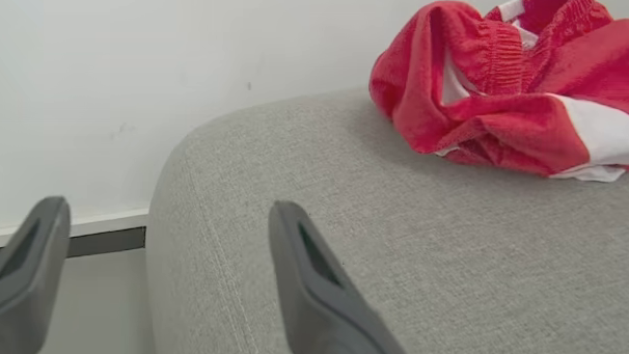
(1) Estimate how far point (527,211) lies from point (455,99) in the physical scene. I need it in centimeters.
Solution: Approx. 7.2 cm.
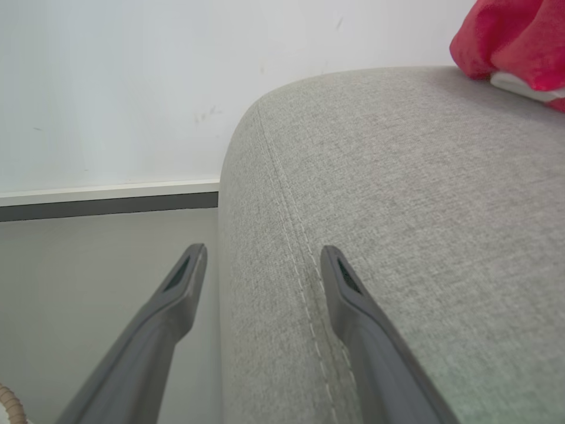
(2) Estimate how far point (546,274) lies from point (316,253) in the physical scene. I need it in centimeters.
Solution: Approx. 7.5 cm.
